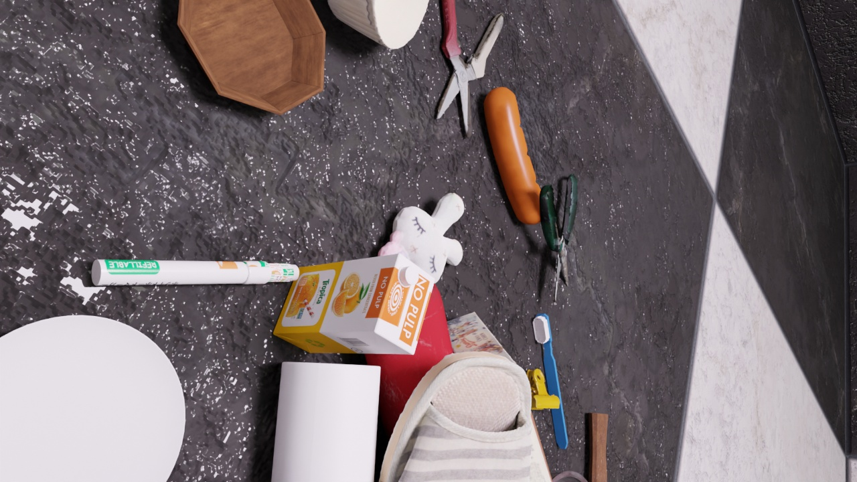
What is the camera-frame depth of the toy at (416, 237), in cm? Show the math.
Opposite edges: (453, 192), (418, 267)
Real size across the view ≈ 7.8 cm
Apparent size = √((453 - 418)² + (267 - 192)²) = 83 px
Focal length ≈ 610 px
Distance = focal length · real size / apparent size = 610 · 7.8 / 83 = 57.3 cm
